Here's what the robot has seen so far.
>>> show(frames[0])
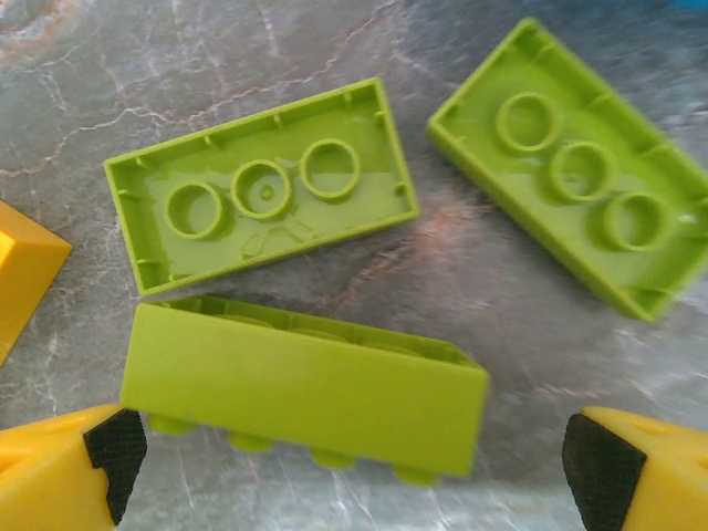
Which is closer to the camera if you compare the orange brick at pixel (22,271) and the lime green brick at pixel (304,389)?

The lime green brick.

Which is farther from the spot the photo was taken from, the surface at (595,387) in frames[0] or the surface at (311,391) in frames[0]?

The surface at (595,387) in frames[0].

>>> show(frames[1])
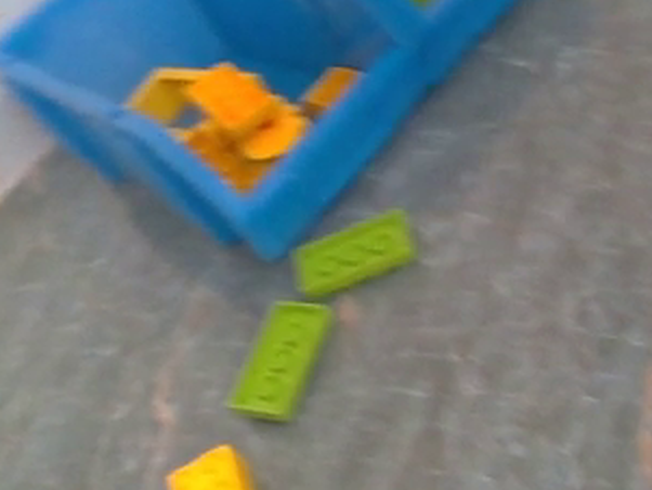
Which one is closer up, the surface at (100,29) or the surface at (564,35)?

The surface at (564,35).

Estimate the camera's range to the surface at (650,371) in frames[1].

~36.0 cm.

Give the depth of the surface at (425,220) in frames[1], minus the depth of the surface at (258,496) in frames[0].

36.9 cm.

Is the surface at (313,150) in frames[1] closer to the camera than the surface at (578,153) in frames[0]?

No.

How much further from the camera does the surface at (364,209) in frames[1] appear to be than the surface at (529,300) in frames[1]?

~9.0 cm.

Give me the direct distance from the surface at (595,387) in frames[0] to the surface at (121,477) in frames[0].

~10.8 cm.

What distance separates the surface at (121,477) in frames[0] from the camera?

~8.7 cm.

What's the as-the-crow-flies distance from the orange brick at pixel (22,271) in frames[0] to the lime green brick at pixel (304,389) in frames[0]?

~7.3 cm.

